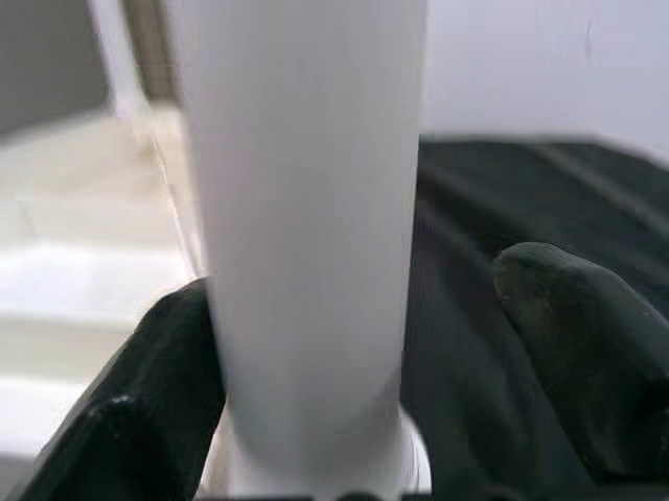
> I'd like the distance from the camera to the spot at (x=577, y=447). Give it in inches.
That's 2.8 inches.
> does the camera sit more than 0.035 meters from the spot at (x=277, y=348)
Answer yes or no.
yes
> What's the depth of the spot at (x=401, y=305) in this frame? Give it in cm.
8.0 centimeters from the camera.
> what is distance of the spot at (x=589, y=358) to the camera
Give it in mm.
Roughly 66 millimeters from the viewpoint.
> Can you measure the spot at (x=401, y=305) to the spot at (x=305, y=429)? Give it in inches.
roughly 1.1 inches
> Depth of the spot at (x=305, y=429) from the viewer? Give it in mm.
77 millimeters or so.
